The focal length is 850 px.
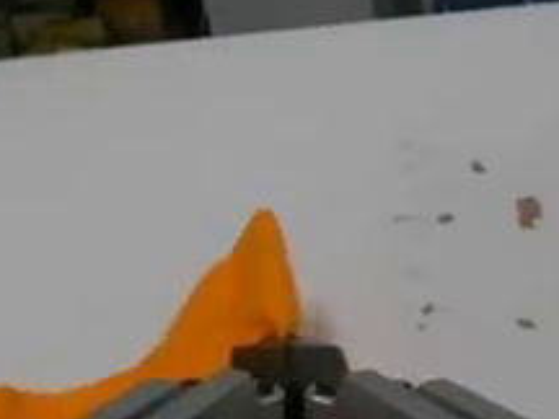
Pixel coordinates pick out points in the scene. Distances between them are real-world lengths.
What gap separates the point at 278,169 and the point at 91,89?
0.13 metres

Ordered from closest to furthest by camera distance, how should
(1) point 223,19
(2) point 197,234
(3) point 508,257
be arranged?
(3) point 508,257, (2) point 197,234, (1) point 223,19

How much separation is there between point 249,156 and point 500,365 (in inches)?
5.66

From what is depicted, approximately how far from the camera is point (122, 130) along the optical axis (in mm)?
390

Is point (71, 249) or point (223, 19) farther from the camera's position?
point (223, 19)

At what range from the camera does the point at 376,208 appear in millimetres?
325

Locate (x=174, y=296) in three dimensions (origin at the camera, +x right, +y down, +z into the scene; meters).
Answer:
(-0.038, 0.031, 0.305)

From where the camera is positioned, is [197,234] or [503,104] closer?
[197,234]

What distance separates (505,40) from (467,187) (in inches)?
4.31

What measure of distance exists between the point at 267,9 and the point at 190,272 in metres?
1.24

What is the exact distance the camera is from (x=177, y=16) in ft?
5.37

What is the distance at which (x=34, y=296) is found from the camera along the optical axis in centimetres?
31.5

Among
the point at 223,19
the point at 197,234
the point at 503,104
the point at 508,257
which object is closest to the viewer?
the point at 508,257

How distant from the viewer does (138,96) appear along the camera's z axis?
0.41 metres

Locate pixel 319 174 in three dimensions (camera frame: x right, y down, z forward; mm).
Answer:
(16, -15, 345)

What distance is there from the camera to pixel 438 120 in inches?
14.26

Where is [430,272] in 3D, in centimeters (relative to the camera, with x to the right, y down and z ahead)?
(5.2, 2.1, 29.6)

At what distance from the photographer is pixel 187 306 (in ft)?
0.94

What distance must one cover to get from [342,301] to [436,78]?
139mm

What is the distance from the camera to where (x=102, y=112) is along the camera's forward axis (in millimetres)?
405

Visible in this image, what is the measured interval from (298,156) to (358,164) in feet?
0.09

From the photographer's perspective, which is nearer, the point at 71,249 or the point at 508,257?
the point at 508,257

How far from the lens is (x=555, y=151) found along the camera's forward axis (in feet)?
1.10
